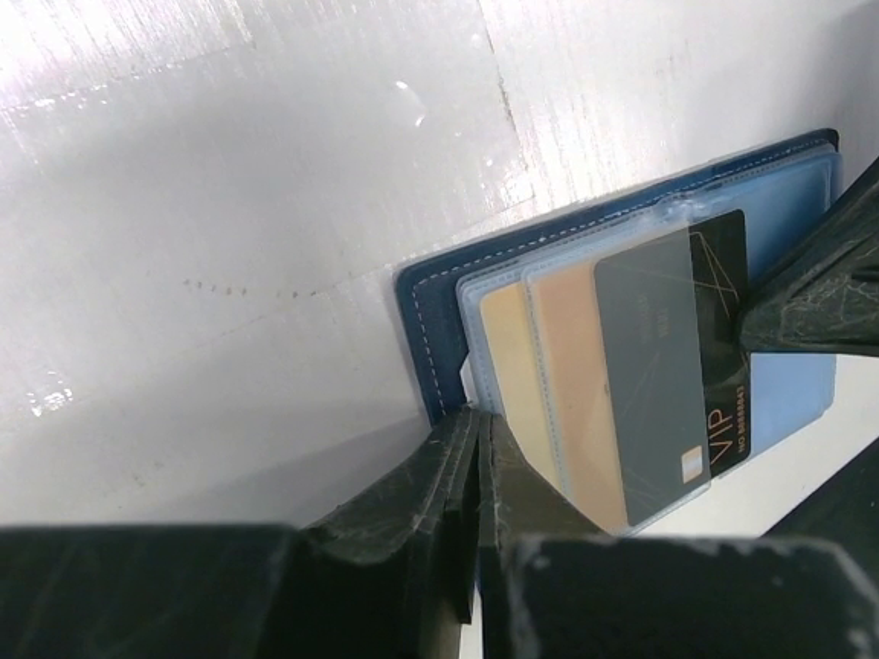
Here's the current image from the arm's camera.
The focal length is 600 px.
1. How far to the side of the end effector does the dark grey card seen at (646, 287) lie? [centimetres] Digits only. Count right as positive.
+4.5
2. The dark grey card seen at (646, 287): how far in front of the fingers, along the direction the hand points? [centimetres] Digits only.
3.4
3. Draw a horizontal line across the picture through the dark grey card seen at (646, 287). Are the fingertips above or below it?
below
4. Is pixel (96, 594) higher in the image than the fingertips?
no
